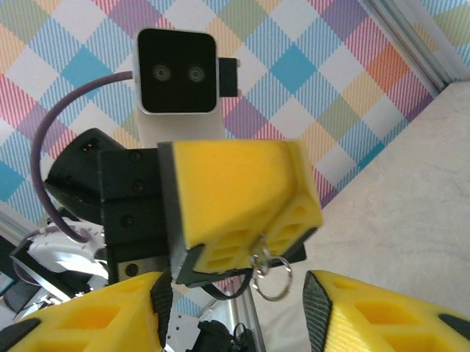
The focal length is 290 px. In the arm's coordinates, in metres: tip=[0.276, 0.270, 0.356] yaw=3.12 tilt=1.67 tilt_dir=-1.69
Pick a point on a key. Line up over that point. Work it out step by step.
Key: at (259, 255)
Going straight down, the gripper lands at: (236, 285)
Error right in the image ≈ 0.009 m
Error up in the image ≈ 0.012 m
Image right, in the arm's axes = (cos(yaw), sin(yaw)) = (cos(3.12), sin(3.12)) = (-1.000, 0.022)
Image up, in the arm's axes = (-sin(yaw), cos(yaw)) = (-0.022, -1.000)
Move = error right × image right + error up × image up = 0.009 × (-1.000, 0.022) + 0.012 × (-0.022, -1.000) = (-0.009, -0.012) m
New position = tip + move = (0.276, 0.270) + (-0.009, -0.012) = (0.267, 0.258) m
Distance to move = √((-0.009)² + (-0.012)²) = 0.015 m
Lined up before moving (within 0.02 m)? 0.015 < 0.02, so yes
